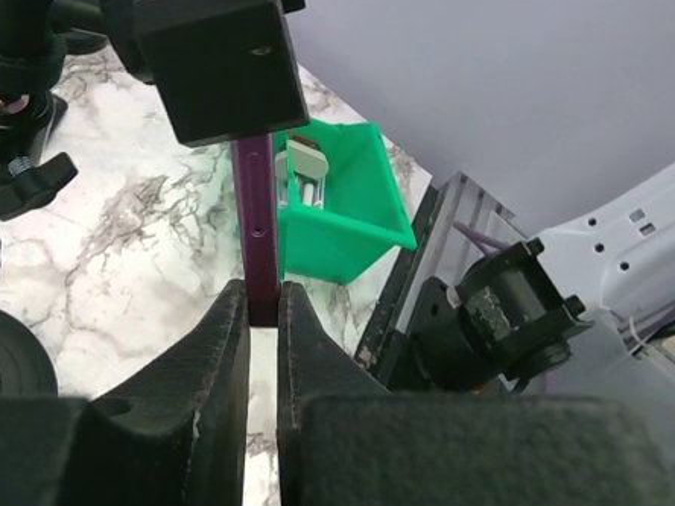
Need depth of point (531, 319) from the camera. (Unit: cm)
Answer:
Around 41.4 centimetres.
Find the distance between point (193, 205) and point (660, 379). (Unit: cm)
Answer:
Around 61.1 centimetres.
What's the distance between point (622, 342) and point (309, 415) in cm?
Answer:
Around 80.5 centimetres.
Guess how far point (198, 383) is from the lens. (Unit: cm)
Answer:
Around 8.4 centimetres.
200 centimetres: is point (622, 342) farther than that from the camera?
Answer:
Nope.
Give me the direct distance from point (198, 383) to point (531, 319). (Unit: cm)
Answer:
Around 36.3 centimetres.
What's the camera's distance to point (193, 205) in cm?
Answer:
Around 47.1 centimetres.
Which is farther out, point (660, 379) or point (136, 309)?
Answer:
Point (660, 379).
